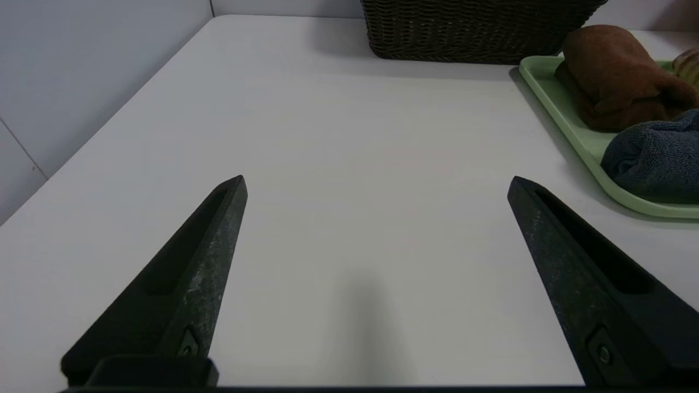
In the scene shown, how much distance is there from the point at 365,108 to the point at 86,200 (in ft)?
0.824

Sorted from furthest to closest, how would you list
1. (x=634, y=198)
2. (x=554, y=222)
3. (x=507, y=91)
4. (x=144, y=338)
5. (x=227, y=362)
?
(x=507, y=91) > (x=634, y=198) > (x=227, y=362) > (x=554, y=222) > (x=144, y=338)

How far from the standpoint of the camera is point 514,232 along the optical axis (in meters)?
0.243

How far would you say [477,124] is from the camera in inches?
13.37

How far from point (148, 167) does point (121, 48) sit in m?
0.155

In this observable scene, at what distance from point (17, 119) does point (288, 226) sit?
210 mm

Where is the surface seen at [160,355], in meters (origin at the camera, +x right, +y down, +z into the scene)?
(-0.034, 0.029, 0.063)

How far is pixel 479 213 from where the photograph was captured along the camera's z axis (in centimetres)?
25.5

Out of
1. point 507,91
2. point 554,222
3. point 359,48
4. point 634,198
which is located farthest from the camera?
point 359,48

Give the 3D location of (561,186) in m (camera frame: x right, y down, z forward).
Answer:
(0.170, -0.006, 0.276)

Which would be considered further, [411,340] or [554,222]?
[411,340]

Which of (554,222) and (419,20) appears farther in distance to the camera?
(419,20)

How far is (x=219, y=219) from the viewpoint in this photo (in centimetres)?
9.7

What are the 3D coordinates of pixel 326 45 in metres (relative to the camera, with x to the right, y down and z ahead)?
(-0.027, -0.201, 0.475)

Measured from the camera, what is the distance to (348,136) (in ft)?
1.059

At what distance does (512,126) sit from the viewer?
0.337m

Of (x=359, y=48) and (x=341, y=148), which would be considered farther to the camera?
(x=359, y=48)

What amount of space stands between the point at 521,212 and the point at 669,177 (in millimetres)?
202

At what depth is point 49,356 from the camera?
180mm

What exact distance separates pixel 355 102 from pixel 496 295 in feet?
0.768

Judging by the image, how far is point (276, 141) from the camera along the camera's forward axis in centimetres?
31.6

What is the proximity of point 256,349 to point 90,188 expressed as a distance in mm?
194

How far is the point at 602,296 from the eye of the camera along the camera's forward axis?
7.5cm
